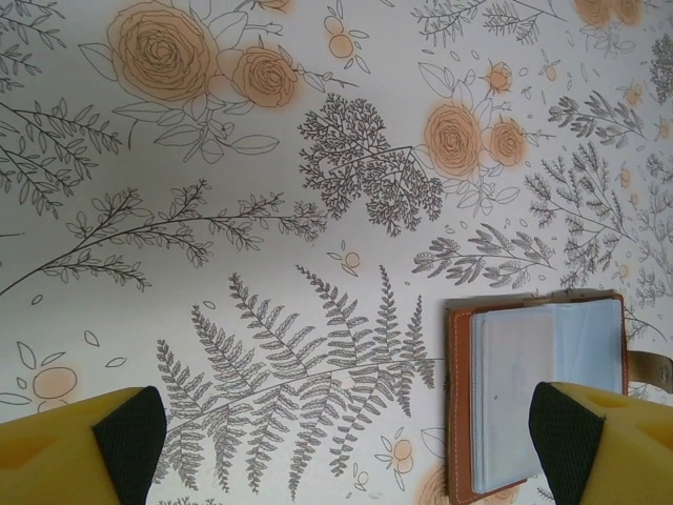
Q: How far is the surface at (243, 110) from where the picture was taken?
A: Approximately 17.4 cm.
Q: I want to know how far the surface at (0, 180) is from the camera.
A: Approximately 13.7 cm.
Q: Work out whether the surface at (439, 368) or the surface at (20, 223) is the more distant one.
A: The surface at (439, 368).
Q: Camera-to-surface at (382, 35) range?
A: Approximately 20.6 cm.
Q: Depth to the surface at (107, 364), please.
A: Approximately 15.0 cm.
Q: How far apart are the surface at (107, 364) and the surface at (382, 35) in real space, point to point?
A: Approximately 19.4 cm.
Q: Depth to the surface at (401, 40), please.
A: Approximately 21.1 cm.
